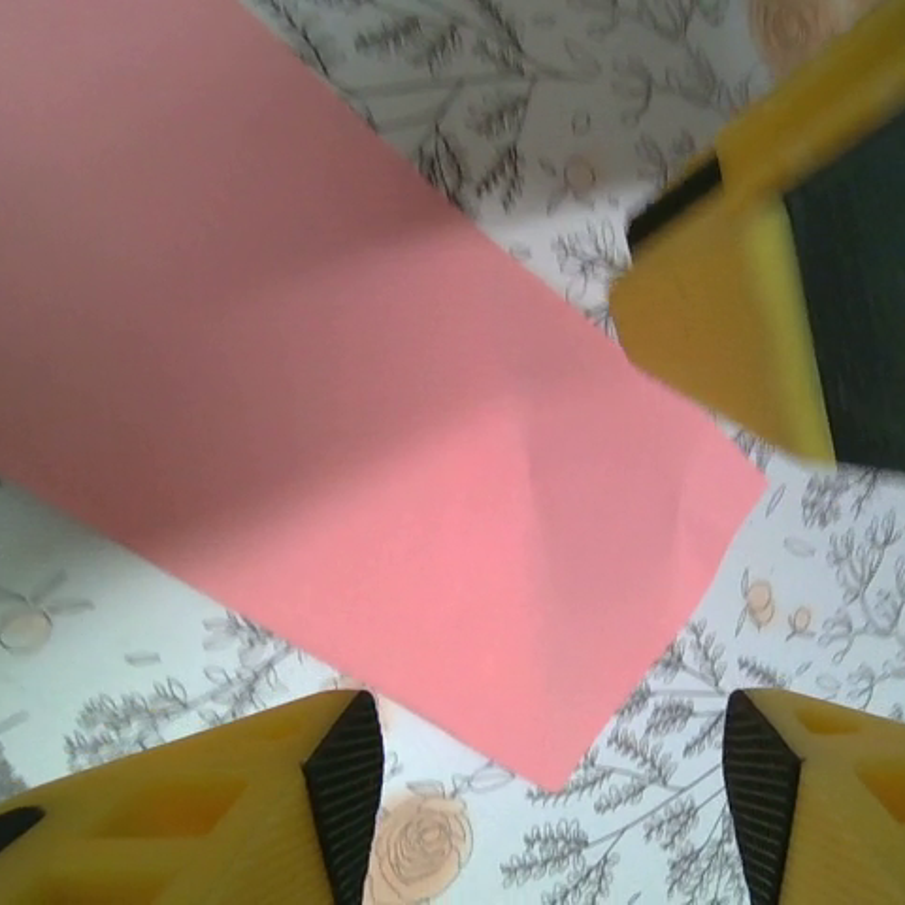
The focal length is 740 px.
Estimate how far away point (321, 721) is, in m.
0.080
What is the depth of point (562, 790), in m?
0.194
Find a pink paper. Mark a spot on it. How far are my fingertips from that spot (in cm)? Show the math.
Where the fingertips would meet: at (554, 722), depth ≈ 9.4 cm
Pink paper: at (221, 330), depth ≈ 15.3 cm
Ahead = object depth - fingertip depth = 15.3 - 9.4 = 5.9 cm
Right of the fingertips ≈ -6.8 cm
Down from the fingertips ≈ -6.0 cm
Total distance = √(ahead² + right² + down²) = √(5.9² + (-6.8)² + (-6.0)²) = 10.8 cm
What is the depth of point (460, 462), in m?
0.178
